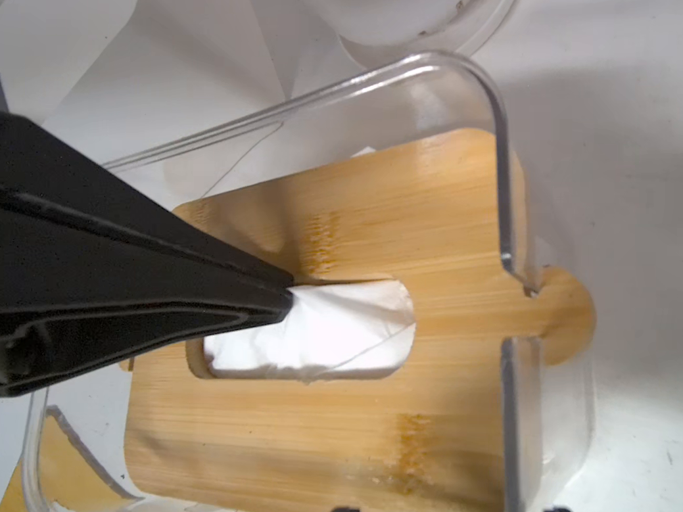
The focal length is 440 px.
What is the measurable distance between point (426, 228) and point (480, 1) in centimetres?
14.1

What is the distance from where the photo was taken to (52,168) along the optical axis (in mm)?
106

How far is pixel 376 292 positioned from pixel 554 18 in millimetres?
167

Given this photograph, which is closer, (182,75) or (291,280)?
(291,280)

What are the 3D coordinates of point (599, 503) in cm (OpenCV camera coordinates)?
(9.9, 8.9, 14.9)

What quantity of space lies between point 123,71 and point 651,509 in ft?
0.98

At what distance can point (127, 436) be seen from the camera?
184 mm

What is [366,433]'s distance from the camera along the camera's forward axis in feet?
0.40

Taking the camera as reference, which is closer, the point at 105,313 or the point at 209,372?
the point at 105,313

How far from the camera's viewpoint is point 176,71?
0.26 metres

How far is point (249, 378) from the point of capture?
0.511ft

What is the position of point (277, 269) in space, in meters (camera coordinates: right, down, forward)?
(-0.018, 0.004, 0.143)

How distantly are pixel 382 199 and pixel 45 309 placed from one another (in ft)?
0.26

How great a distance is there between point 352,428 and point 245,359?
4.9cm

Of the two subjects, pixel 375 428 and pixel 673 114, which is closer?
pixel 375 428

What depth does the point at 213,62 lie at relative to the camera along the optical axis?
10.59 inches

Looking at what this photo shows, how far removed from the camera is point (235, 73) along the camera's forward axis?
0.28 metres

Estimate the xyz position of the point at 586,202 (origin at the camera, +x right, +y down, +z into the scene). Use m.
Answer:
(0.106, -0.022, 0.175)

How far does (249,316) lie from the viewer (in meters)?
0.14

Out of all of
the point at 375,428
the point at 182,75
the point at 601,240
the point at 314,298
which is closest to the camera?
the point at 375,428

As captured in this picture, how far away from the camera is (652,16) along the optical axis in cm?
17.2

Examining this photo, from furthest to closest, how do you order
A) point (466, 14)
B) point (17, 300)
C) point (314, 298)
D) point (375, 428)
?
point (466, 14)
point (314, 298)
point (375, 428)
point (17, 300)

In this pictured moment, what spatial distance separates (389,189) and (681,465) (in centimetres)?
14.0
